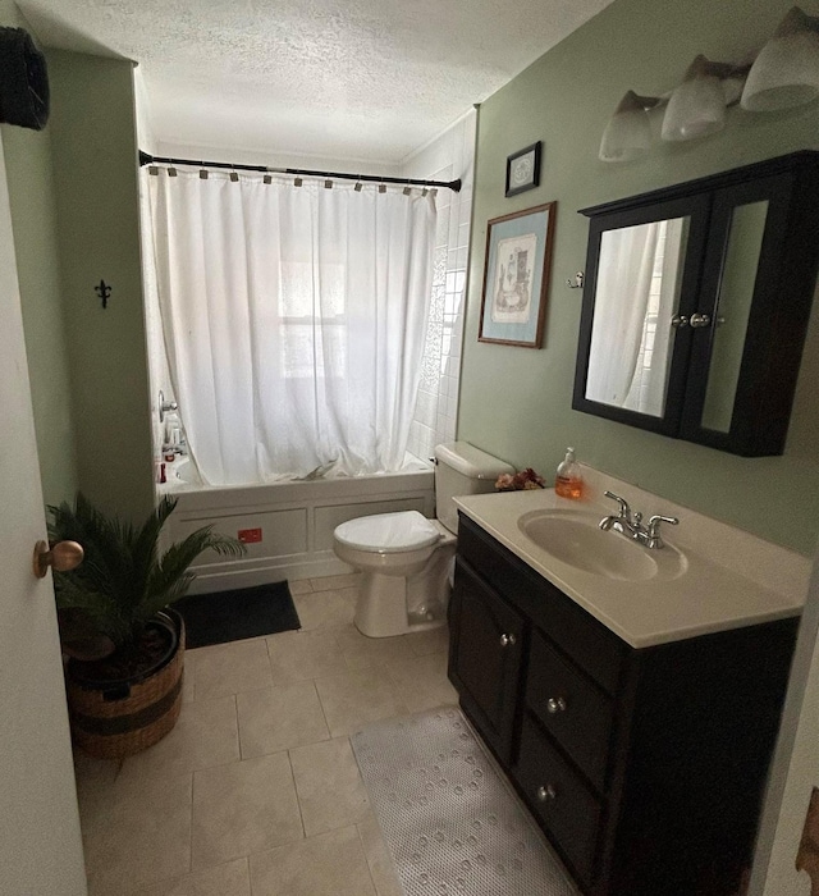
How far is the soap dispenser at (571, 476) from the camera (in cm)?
185.7
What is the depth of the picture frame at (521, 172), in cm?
215.0
